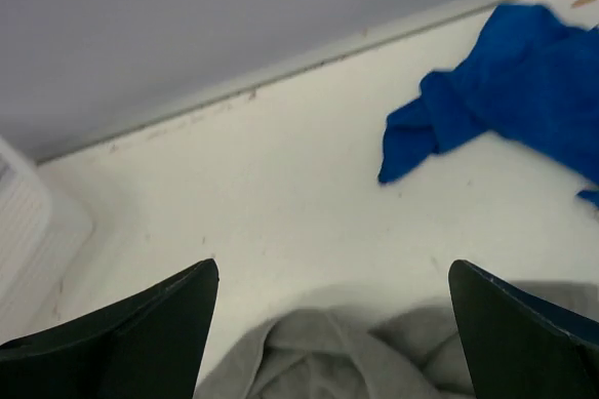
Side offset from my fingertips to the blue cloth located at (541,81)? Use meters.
0.20 m right
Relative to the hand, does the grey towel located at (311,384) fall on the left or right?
left
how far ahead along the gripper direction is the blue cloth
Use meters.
about 0.27 m
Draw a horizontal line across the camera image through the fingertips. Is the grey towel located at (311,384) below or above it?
below
